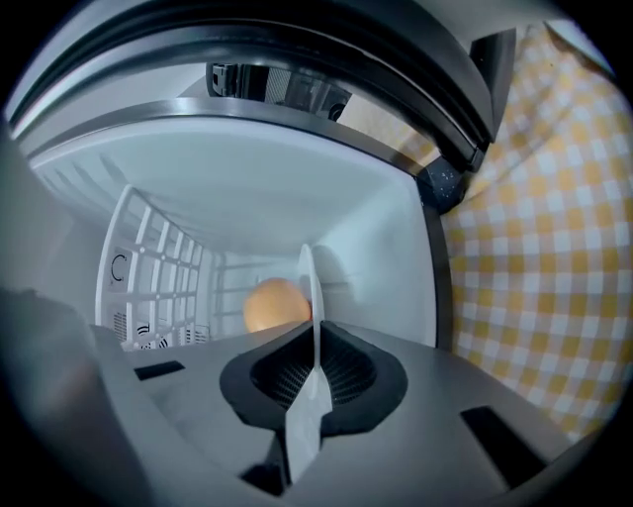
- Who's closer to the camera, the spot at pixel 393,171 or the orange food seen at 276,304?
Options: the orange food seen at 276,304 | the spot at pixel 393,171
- the spot at pixel 393,171
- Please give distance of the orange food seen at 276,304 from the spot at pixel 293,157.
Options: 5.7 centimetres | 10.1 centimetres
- 10.1 centimetres
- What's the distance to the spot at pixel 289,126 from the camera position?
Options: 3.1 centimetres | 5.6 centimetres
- 5.6 centimetres
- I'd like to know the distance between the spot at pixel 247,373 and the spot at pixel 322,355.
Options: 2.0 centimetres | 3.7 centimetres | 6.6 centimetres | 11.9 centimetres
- 6.6 centimetres
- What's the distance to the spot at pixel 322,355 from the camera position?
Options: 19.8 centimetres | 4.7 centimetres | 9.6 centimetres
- 9.6 centimetres
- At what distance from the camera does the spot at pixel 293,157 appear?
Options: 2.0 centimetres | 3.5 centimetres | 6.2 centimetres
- 6.2 centimetres
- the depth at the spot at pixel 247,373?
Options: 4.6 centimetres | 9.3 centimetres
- 4.6 centimetres
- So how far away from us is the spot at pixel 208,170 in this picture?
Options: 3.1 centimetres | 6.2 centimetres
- 6.2 centimetres
